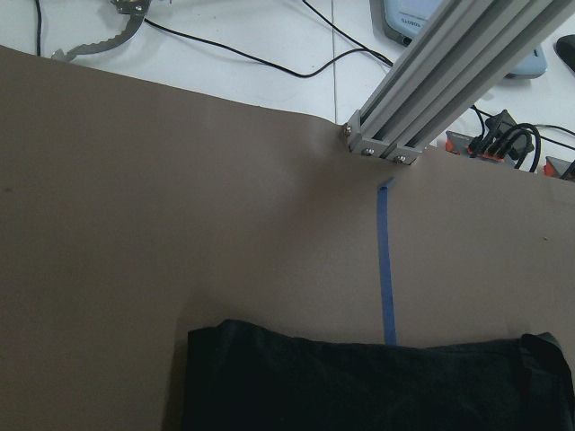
**Question:** Which is nearer in depth, point (14, 191) or point (562, 76)?
**Answer:** point (14, 191)

**Question:** Between point (451, 323) and point (271, 77), which is nearer the lens?
**Answer:** point (451, 323)

**Question:** Based on this photo, what's the distance between point (451, 323) and point (68, 53) (centimetres)?
**Answer:** 45.9 cm

**Question:** I'd like the distance from the camera to point (68, 53). Report lengths in centimetres.
**Answer:** 44.0 cm

**Question:** please estimate depth for point (125, 30)
Report lengths in centimetres.
**Answer:** 46.1 cm

